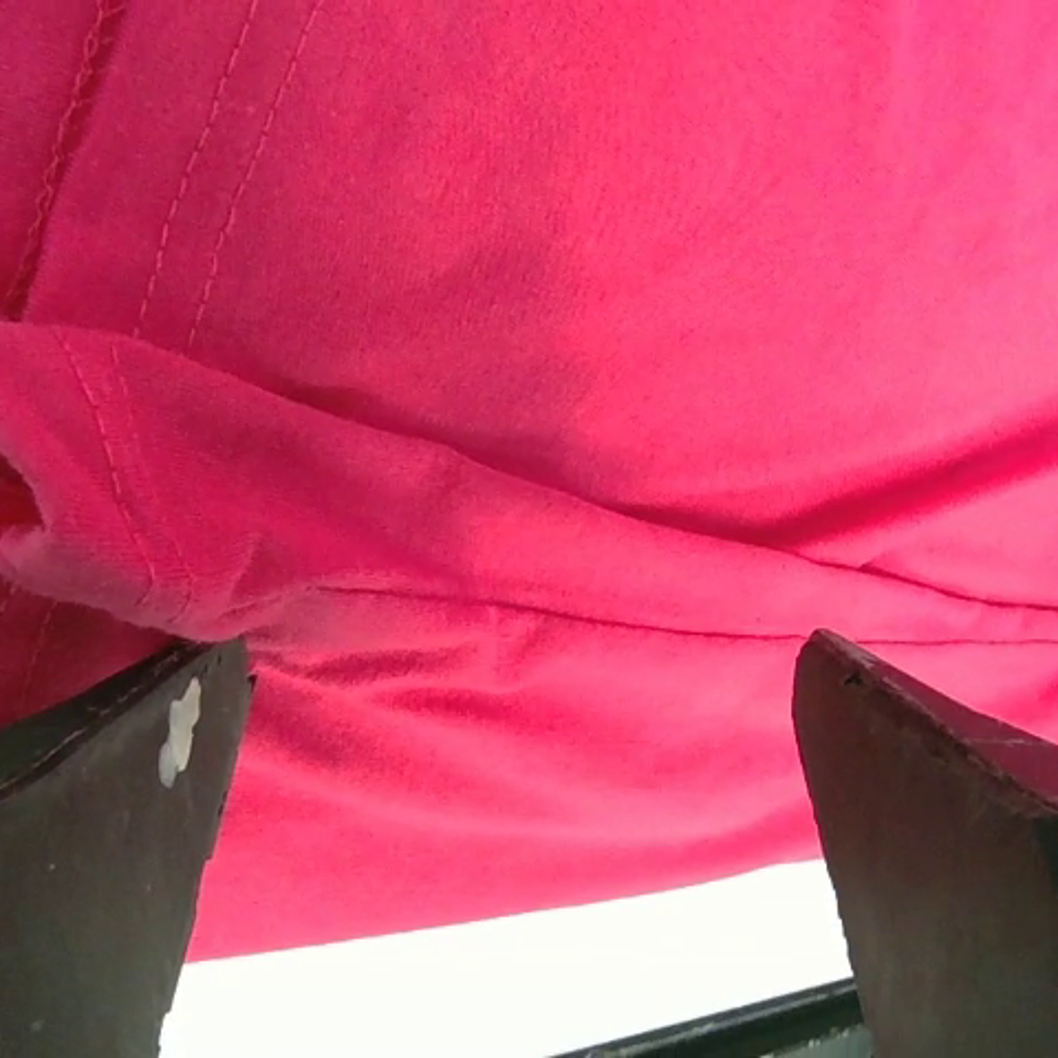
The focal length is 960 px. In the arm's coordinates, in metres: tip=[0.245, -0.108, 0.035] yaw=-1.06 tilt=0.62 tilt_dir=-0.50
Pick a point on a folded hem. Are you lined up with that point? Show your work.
Folded hem: at (219, 508)
Going straight down, the gripper lands at: (448, 590)
Error right in the image ≈ -0.035 m
Error up in the image ≈ 0.029 m
Image right, in the arm's axes = (cos(yaw), sin(yaw)) = (cos(-1.06), sin(-1.06)) = (0.489, -0.872)
Image up, in the arm's axes = (-sin(yaw), cos(yaw)) = (0.872, 0.489)
Move = error right × image right + error up × image up = -0.035 × (0.489, -0.872) + 0.029 × (0.872, 0.489) = (0.008, 0.045) m
New position = tip + move = (0.245, -0.108) + (0.008, 0.045) = (0.253, -0.063) m
Distance to move = √(0.008² + 0.045²) = 0.046 m
Lined up (within 0.02 m)? 0.046 ≥ 0.02, so no
